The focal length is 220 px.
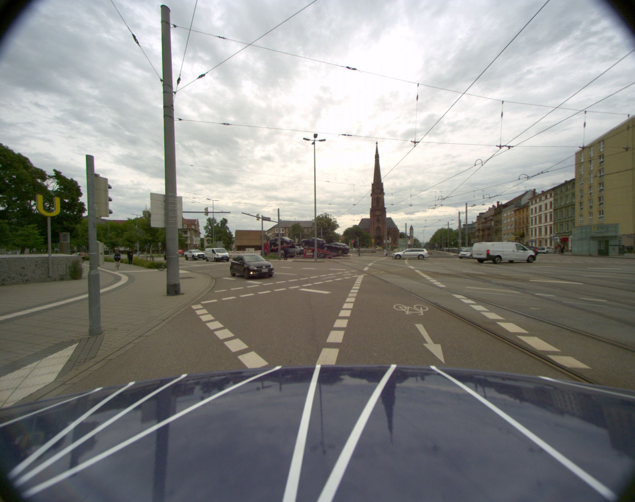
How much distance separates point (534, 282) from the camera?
32.0 ft

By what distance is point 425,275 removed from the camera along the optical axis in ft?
42.3

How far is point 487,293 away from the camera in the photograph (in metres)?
7.45

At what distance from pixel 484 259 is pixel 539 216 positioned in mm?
70887

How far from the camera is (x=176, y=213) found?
8.56 m

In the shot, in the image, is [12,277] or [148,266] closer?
[12,277]

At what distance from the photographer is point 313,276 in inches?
550

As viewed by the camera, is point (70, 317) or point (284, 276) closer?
point (70, 317)

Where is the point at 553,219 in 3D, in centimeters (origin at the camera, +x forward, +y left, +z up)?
(5991, -6294, 902)

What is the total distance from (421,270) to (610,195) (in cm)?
5520

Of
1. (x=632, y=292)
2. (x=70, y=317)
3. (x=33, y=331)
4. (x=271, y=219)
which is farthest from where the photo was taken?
(x=271, y=219)

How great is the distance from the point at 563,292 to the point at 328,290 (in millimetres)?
8041

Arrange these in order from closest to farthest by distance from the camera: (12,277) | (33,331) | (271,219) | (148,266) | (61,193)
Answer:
1. (33,331)
2. (12,277)
3. (148,266)
4. (271,219)
5. (61,193)

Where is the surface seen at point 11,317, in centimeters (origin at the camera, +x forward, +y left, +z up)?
(575, 792, -165)

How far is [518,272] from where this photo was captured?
44.4 ft

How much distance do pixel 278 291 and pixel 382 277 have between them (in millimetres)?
5819

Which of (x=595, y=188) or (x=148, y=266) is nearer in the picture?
(x=148, y=266)

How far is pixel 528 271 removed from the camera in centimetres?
1373

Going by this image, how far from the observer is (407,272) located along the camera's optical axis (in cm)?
1395

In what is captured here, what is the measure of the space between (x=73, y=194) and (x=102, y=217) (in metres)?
56.2

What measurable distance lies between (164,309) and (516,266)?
76.4ft

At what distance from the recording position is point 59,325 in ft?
17.2

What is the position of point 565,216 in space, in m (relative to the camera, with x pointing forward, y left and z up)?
(54.93, -60.81, 9.03)
